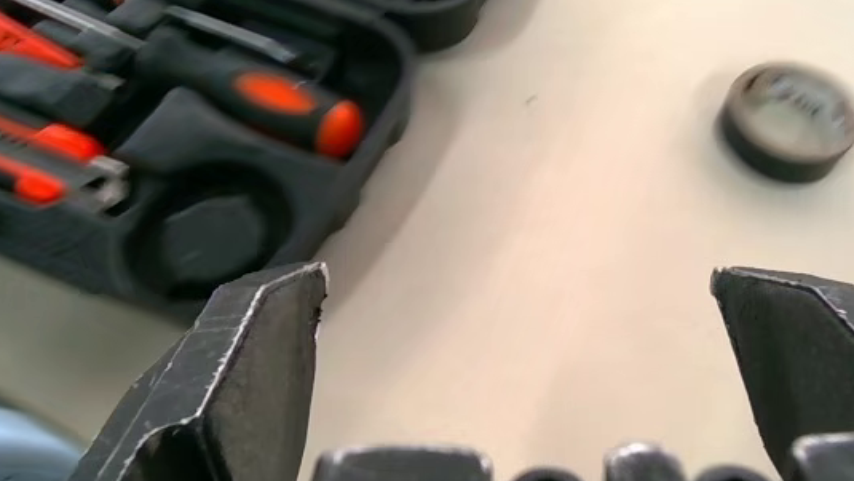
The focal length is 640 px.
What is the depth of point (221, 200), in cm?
22.5
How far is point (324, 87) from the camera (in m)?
0.258
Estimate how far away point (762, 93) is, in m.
0.264
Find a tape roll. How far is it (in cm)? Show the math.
Location: (790, 122)
Edges: (739, 75), (836, 163)
Apparent size = √((836 − 739)² + (163 − 75)²) = 131 px
Actual size ≈ 5.3 cm
Distance = focal length × actual size / apparent size = 640 × 5.3 / 131 = 25.9 cm
